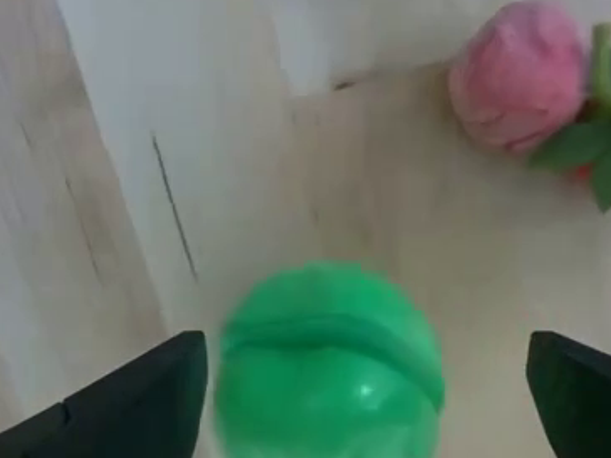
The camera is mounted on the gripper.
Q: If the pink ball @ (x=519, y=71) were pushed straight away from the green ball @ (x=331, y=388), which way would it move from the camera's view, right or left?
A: right
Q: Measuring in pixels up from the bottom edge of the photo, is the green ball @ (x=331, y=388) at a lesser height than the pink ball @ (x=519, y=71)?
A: yes
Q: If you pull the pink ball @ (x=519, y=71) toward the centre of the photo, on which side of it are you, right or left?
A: left
